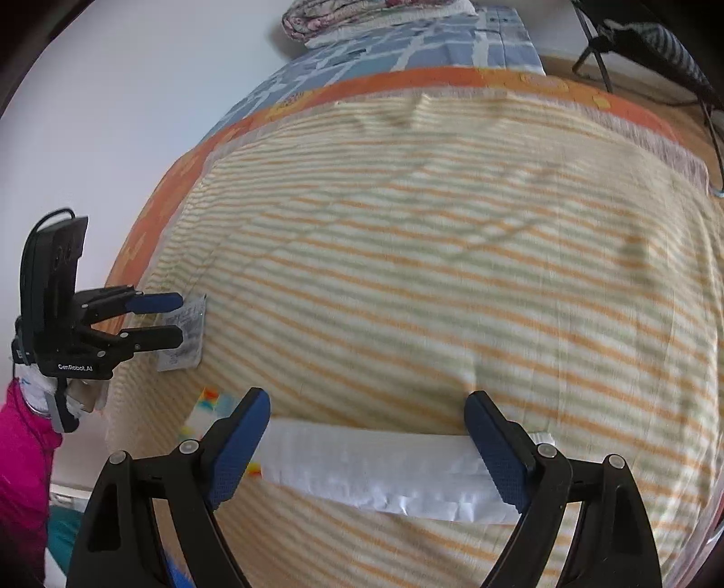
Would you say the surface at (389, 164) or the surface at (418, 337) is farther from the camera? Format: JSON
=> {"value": "surface at (389, 164)"}
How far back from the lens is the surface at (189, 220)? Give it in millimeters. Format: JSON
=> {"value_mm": 282}
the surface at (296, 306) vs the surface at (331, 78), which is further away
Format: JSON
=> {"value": "surface at (331, 78)"}
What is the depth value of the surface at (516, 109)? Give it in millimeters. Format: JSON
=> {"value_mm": 154}
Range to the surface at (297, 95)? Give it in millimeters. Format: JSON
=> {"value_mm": 372}
